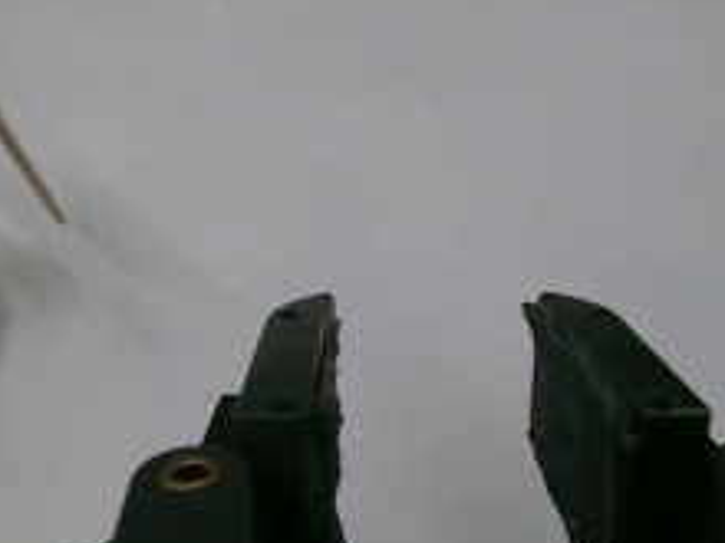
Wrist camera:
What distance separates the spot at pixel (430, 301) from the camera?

256 millimetres.

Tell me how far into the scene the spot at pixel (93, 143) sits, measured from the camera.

310 millimetres.

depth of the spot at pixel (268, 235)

276 millimetres.

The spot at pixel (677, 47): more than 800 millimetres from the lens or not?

No.

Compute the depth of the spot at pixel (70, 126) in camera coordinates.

317 millimetres.

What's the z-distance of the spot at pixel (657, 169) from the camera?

296 millimetres.

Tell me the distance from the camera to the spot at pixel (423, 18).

364 millimetres.

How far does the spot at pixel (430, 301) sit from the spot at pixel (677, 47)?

197 millimetres.

